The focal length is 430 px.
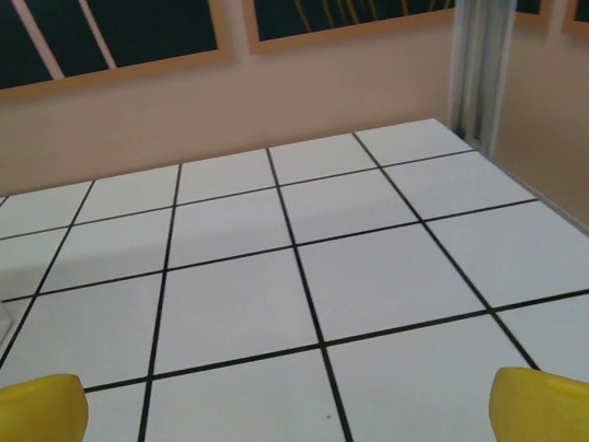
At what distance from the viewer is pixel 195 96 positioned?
46.5cm

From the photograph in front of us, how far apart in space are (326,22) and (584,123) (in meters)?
0.254

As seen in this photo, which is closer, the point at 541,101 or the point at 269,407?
the point at 269,407

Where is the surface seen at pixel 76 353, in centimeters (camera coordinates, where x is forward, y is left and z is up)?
(26.1, 13.7, -8.3)

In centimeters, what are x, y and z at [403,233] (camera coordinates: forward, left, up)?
(32.9, -8.2, -1.0)

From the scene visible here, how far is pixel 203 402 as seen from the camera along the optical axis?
22.2cm

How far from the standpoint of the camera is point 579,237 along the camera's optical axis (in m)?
0.300

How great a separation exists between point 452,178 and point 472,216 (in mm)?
61

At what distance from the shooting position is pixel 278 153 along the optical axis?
47.9 centimetres

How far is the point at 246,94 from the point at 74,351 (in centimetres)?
31.6

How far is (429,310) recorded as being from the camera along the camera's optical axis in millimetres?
260

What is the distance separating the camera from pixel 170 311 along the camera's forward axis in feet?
0.933

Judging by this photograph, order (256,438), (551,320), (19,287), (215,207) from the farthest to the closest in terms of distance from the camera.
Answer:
(215,207) > (19,287) > (551,320) > (256,438)

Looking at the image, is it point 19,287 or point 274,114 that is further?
point 274,114

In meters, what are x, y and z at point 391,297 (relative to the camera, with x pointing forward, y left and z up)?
(0.274, -0.061, -0.048)

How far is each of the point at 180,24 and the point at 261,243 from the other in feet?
0.806

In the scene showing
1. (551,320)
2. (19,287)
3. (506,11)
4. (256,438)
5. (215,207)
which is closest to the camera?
(256,438)

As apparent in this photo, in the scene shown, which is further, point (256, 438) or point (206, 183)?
point (206, 183)

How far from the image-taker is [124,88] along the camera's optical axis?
446 millimetres

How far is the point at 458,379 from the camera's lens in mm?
218

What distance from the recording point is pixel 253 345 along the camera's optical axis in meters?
0.252

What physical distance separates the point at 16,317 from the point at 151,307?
10.2 cm

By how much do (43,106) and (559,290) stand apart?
485 mm
